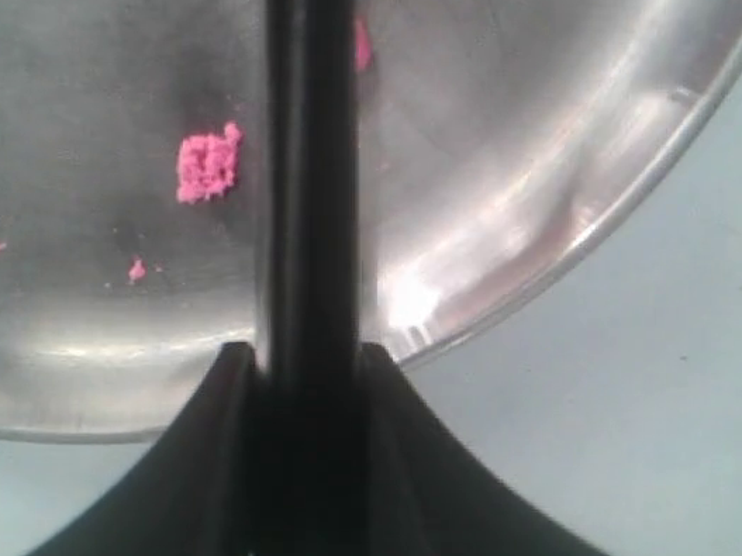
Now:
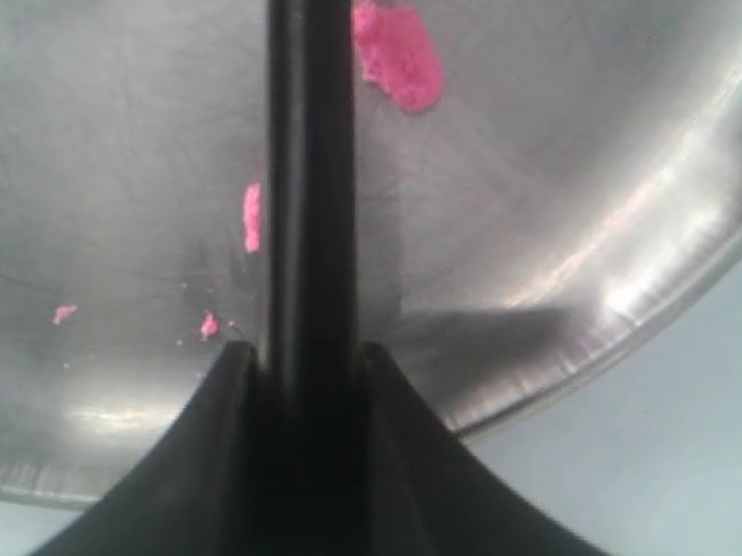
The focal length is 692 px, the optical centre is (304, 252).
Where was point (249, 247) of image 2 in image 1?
[181, 196]
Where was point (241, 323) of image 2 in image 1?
[169, 269]
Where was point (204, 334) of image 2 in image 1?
[132, 278]
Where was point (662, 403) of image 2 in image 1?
[546, 365]
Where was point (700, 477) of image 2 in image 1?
[575, 434]
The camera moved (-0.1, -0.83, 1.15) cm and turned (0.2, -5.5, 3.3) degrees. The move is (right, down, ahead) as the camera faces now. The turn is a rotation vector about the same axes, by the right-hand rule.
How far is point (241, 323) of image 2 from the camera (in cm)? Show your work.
Same point in image 1: (169, 269)
Lens distortion: small
Corrected for the turn = (169, 269) rotated by (-0.2, 5.5, -3.3) degrees = (238, 277)
Disparity in y = 277 - 323 = -46 px
Pixels from centre = 277 - 252 = 25 px
Depth = (focal length * move down - pixels from centre * move ahead) / disparity = (692 * (-0.83) - 25 * 1.15) / (-46) = (-574.36 - 28.75) / (-46) = -603.11 / (-46) = 13.1 cm
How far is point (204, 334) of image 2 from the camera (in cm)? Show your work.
Same point in image 1: (132, 278)
Lens distortion: small
Corrected for the turn = (132, 278) rotated by (-0.2, 5.5, -3.3) degrees = (203, 288)
Disparity in y = 288 - 334 = -46 px
Pixels from centre = 288 - 252 = 36 px
Depth = (focal length * move down - pixels from centre * move ahead) / disparity = (692 * (-0.83) - 36 * 1.15) / (-46) = (-574.36 - 41.4) / (-46) = -615.76 / (-46) = 13.4 cm
